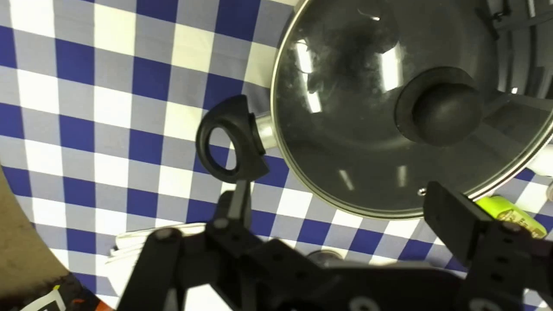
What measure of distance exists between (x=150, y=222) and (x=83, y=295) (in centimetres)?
137.4

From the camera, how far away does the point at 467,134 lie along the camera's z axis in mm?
216

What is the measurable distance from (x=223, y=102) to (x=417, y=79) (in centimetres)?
15.4

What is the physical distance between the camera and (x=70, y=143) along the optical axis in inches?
15.35

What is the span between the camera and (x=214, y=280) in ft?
0.377

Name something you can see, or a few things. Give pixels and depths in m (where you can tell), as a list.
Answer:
- lid [354, 143]
- black knob [446, 112]: 0.208 m

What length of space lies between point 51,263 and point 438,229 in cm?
178.3

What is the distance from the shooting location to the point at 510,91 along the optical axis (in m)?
0.322

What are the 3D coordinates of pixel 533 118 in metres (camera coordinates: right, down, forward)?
(0.246, -0.036, 0.306)

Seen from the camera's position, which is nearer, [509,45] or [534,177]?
[509,45]

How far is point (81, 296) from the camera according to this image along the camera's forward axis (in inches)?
57.98

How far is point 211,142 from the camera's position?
1.280 ft

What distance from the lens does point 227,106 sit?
10.63 inches

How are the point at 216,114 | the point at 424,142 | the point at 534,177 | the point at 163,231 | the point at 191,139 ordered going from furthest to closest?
the point at 534,177 → the point at 191,139 → the point at 216,114 → the point at 424,142 → the point at 163,231

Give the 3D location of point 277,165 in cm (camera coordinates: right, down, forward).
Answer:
(-0.1, 1.3, 41.1)

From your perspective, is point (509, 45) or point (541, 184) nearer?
point (509, 45)

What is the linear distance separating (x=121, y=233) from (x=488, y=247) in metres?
0.470

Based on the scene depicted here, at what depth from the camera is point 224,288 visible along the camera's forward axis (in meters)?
0.114
